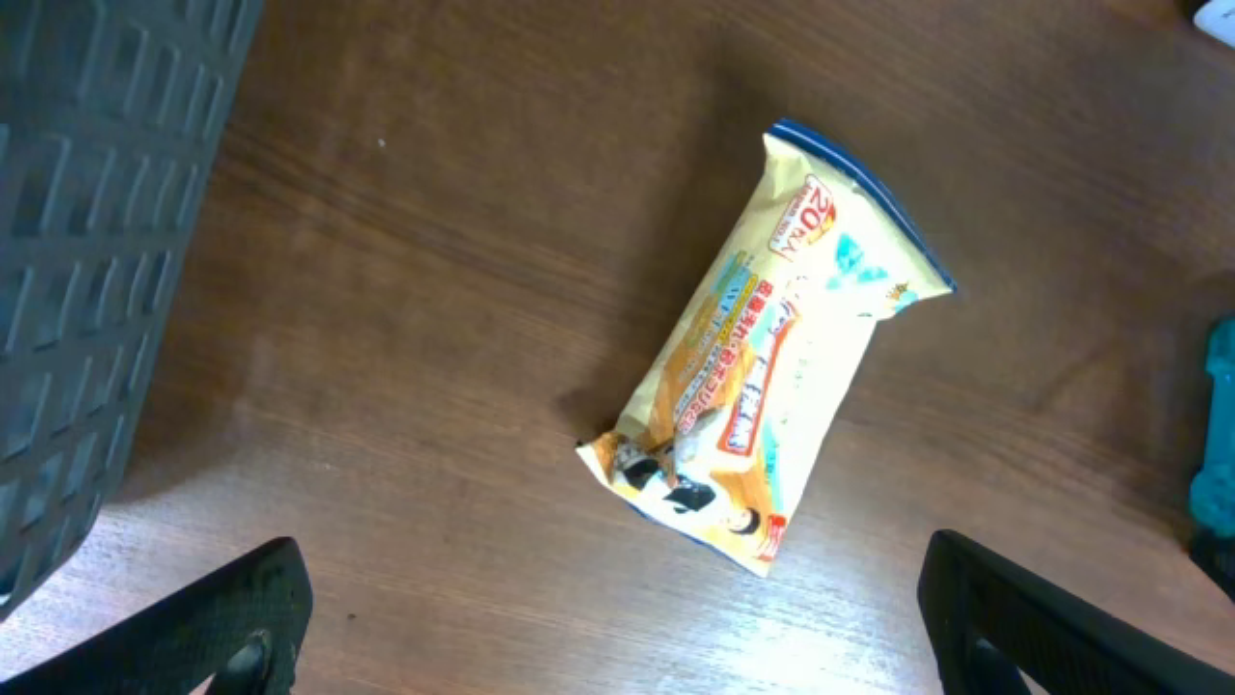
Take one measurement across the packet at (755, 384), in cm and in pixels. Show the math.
Real span ≈ 19.7 cm
Opposite edges: (672, 526), (877, 181)
Apparent span = √((877 - 672)² + (526 - 181)²) = 401 px
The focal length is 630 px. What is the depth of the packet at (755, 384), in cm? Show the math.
Depth = focal length · real span / apparent span = 630 · 19.7 / 401 = 31.0 cm
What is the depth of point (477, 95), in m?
0.307
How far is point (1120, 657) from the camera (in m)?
0.063
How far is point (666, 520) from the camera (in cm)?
31.9
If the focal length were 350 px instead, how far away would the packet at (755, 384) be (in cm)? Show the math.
Depth = focal length · real span / apparent span = 350 · 19.7 / 401 = 17.2 cm
